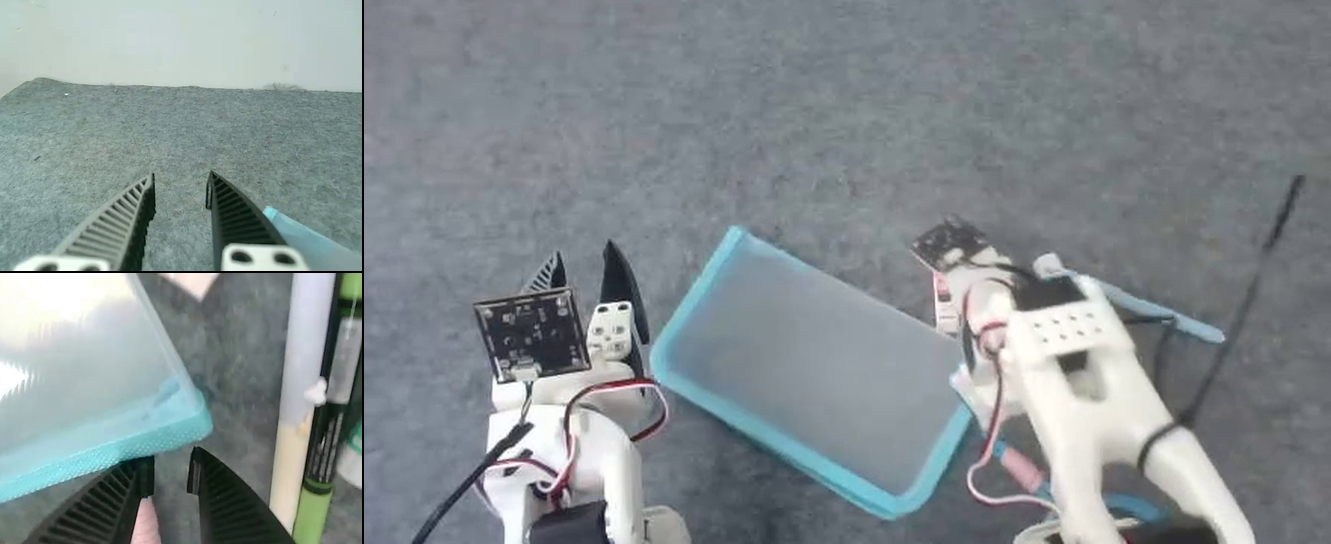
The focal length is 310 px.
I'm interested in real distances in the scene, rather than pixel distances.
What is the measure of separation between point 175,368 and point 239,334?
0.088 feet

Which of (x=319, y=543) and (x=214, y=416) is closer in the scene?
(x=214, y=416)

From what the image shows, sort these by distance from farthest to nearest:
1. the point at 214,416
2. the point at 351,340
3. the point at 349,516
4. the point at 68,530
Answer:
the point at 349,516 > the point at 214,416 > the point at 351,340 > the point at 68,530

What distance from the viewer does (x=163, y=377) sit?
0.12 metres

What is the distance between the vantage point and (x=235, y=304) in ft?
0.35

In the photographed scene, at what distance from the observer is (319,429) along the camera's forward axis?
11.9 cm

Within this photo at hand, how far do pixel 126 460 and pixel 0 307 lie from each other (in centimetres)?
7.1

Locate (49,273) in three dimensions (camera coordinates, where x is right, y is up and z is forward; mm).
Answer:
(-44, 45, 103)

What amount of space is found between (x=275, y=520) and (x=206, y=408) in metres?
0.05

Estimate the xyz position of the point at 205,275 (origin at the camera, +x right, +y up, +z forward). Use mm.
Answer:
(7, 40, 92)

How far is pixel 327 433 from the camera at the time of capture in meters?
0.12

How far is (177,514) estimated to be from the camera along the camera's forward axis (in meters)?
0.15

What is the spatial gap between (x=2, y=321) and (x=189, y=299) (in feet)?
0.22

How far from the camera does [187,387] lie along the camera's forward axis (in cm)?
11.8

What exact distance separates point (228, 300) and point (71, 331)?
57 mm

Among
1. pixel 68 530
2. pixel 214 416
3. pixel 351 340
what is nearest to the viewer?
pixel 68 530

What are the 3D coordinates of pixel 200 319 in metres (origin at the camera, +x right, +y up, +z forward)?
(0.007, 0.032, 0.110)

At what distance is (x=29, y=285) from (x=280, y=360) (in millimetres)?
93

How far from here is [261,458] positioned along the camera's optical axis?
0.449 ft

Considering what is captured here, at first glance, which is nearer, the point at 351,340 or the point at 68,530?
the point at 68,530

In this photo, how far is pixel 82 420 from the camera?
0.13m

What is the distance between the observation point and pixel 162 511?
15.1 centimetres
